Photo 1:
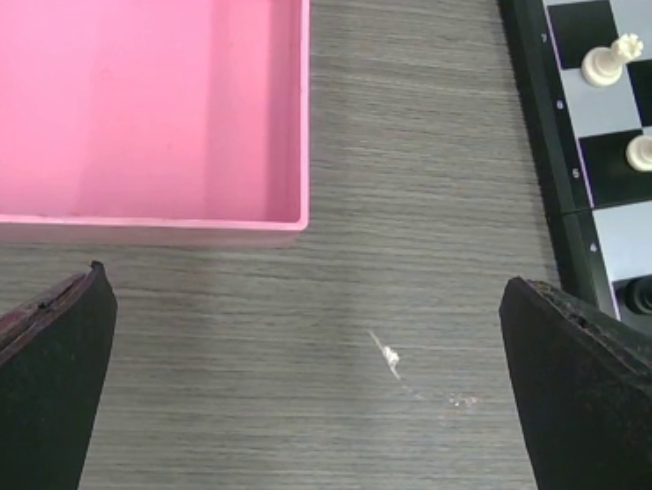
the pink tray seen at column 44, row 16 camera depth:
0.294 m
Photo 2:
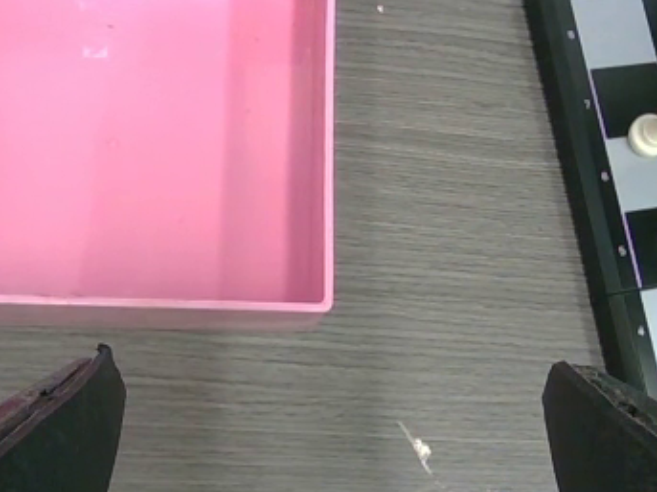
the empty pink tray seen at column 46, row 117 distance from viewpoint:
0.304 m
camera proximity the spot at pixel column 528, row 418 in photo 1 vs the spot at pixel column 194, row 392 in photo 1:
the spot at pixel column 528, row 418 in photo 1
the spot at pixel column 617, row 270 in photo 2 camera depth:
0.296 m
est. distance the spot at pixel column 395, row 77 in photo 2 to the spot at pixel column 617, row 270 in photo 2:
0.122 m
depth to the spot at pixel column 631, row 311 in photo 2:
0.292 m
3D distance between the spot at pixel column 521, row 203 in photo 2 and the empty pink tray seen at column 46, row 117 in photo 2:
0.196 m
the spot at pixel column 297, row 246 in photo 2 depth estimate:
0.300 m
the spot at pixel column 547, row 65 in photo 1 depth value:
0.303 m
